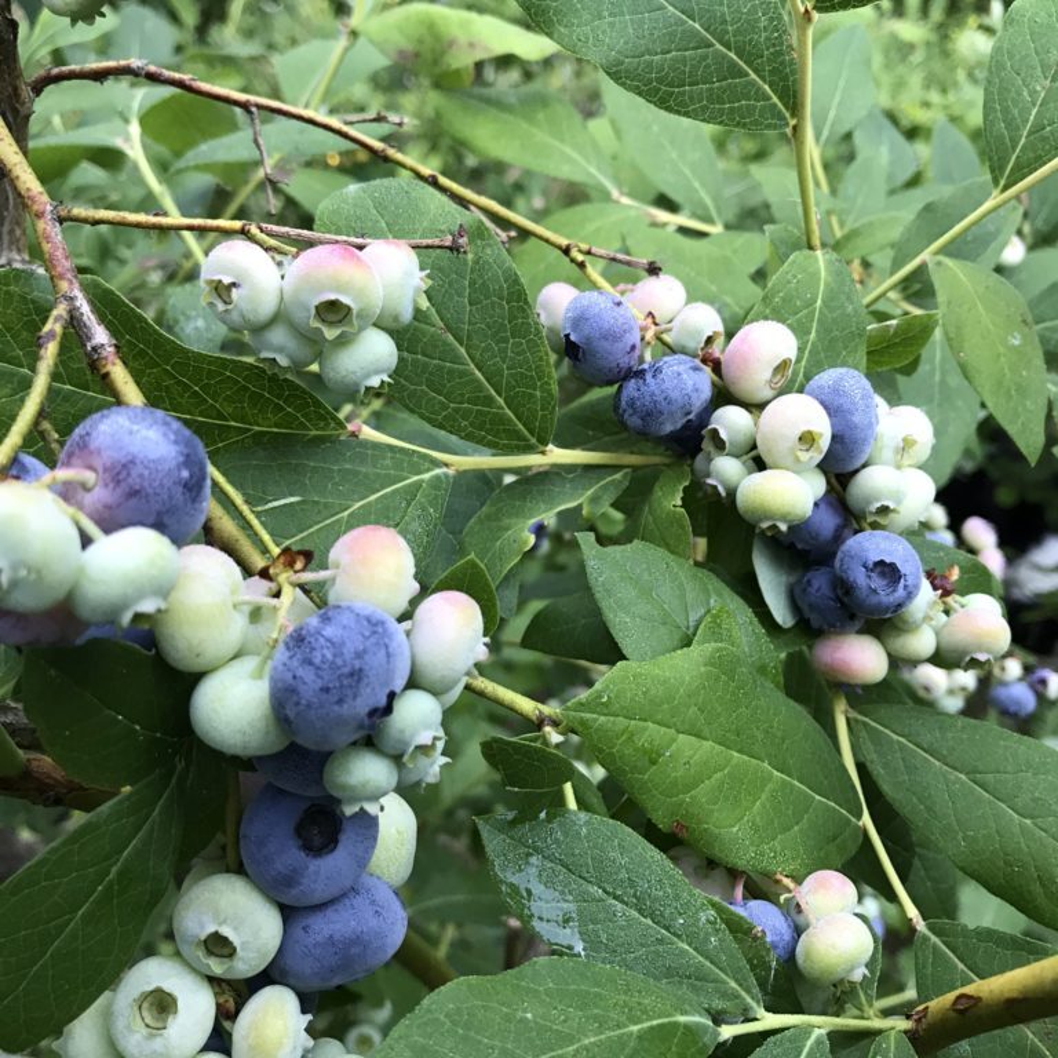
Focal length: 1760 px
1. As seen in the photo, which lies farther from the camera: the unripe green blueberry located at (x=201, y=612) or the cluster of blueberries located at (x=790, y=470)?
The cluster of blueberries, by depth.
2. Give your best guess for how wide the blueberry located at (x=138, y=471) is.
About 0.015 metres.
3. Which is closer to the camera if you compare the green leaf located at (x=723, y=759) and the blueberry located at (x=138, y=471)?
The blueberry is closer.
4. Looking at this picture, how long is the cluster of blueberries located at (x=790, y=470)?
Looks like 0.082 metres.
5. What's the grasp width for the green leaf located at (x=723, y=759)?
It's about 0.023 metres across.
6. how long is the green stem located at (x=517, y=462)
Maybe 0.047 metres.
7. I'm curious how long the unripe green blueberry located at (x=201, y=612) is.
I'd guess 0.013 metres.
